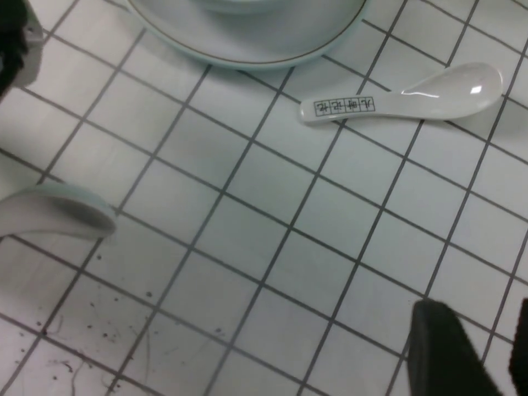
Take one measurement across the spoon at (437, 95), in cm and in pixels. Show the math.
True size ~ 11.7 cm
Edge pixels: (328, 121), (501, 81)
Size in the image = sqrt((501 - 328)**2 + (121 - 81)**2) = 178 px
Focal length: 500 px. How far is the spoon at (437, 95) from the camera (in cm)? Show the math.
Distance from the camera = focal length * true size / size in the image = 500 * 11.7 / 178 = 32.9 cm
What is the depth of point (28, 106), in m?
0.306
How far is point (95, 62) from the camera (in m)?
0.320
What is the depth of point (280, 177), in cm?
32.1
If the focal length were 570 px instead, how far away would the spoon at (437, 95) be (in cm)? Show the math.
Distance from the camera = focal length * true size / size in the image = 570 * 11.7 / 178 = 37.5 cm
